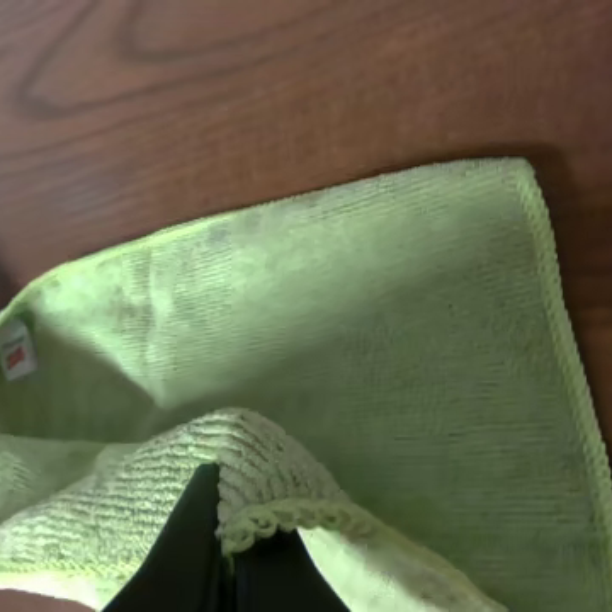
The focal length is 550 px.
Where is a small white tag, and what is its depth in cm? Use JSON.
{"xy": [14, 342], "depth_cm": 28.9}
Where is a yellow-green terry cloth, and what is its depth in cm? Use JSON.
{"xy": [317, 340], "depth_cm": 19.3}
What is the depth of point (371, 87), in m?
0.193
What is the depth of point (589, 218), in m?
0.149
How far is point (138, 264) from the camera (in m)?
0.244
